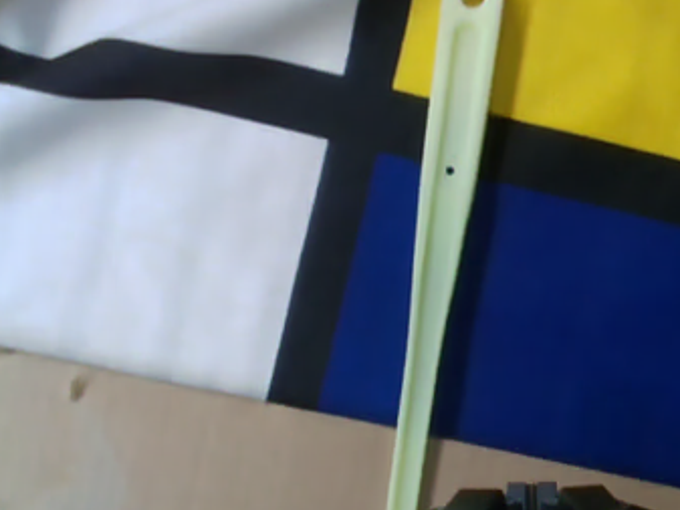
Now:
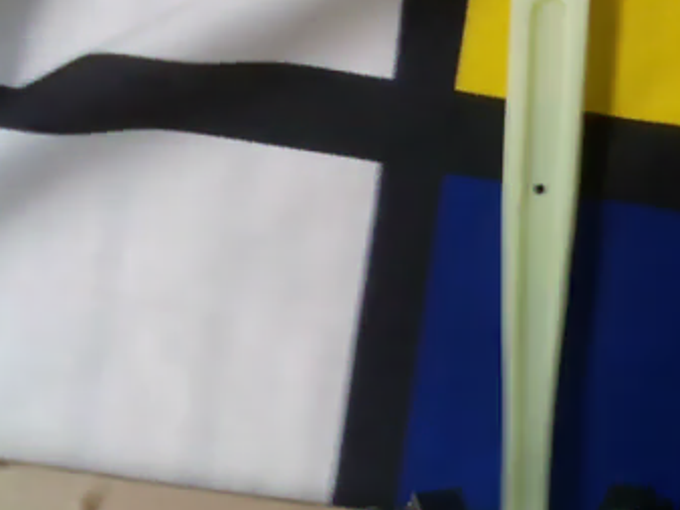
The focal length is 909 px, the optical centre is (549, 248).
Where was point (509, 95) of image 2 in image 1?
[432, 96]
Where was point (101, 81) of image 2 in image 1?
[114, 60]
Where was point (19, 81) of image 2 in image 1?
[49, 54]
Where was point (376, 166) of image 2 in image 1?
[325, 142]
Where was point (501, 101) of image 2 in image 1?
[425, 100]
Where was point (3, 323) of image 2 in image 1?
[19, 243]
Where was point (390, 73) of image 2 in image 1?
[341, 71]
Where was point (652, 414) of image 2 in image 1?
[524, 350]
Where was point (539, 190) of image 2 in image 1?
[449, 171]
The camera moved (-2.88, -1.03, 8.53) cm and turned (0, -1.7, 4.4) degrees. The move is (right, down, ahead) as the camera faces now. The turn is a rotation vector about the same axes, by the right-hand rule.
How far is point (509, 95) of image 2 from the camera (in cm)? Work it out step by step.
In image 1: (432, 96)
Lens distortion: small
Without the rotation = (432, 96) rotated by (0, 1.7, -4.4) degrees = (448, 105)
Disparity in x = 448 - 509 = -61 px
Pixels from centre = 448 - 549 = -101 px
Depth = (focal length * move right - pixels from centre * move ahead) / disparity = (909 * (-2.88) - (-101) * 8.53) / (-61) = (-2617.92 - (-861.53)) / (-61) = -1756.39 / (-61) = 28.8 cm
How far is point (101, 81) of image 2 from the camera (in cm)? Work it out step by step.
In image 1: (114, 60)
Lens distortion: small
Without the rotation = (114, 60) rotated by (0, 1.7, -4.4) degrees = (134, 95)
Disparity in x = 134 - 101 = 33 px
Pixels from centre = 134 - 549 = -415 px
Depth = (focal length * move right - pixels from centre * move ahead) / disparity = (909 * (-2.88) - (-415) * 8.53) / 33 = (-2617.92 - (-3539.95)) / 33 = 922.03 / 33 = 27.9 cm
